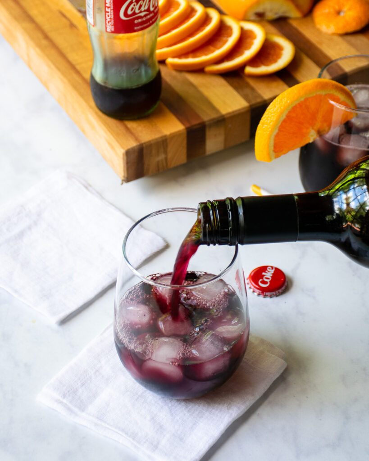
1. Between the green glass bottle neck at (269, 219) and the stemless wine glass at (195, 307), which object is physically bigger? Use a full sentence.
The larger object between the stemless wine glass at (195, 307) and the green glass bottle neck at (269, 219) turns out to be the stemless wine glass.
2. How wide is the stemless wine glass at (195, 307) from the gripper's point of view? Roughly is fine. Use a full sentence.
The breadth of the stemless wine glass at (195, 307) is about 9 centimetres.
3. Which of the green glass bottle neck at (269, 219) and the red coke bottle cap is the camera farther from? Use a full sentence.
Comparing the green glass bottle neck at (269, 219) with the red coke bottle cap, the object at greater depth is the red coke bottle cap.
4. From where the camera stands, is the stemless wine glass at (195, 307) or the orange slice at (301, 117) closer? Use a full sentence.
In the comparison between the stemless wine glass at (195, 307) and the orange slice at (301, 117), the closer to the camera is the stemless wine glass.
5. real length of the orange slice at (301, 117)? Roughly is fine. Use a full sentence.
The real-world length of the orange slice at (301, 117) comes to approximately 9 centimetres.
6. What width must the gripper clear to close on the red coke bottle cap? Roughly is fine. Use a full sentence.
For the red coke bottle cap, the width is 3 centimetres.
7. How wide is the green glass bottle neck at (269, 219), so I know how far to open the claw? Roughly is fine. Use a full sentence.
Width-wise, the green glass bottle neck at (269, 219) comes in at 3 centimetres.
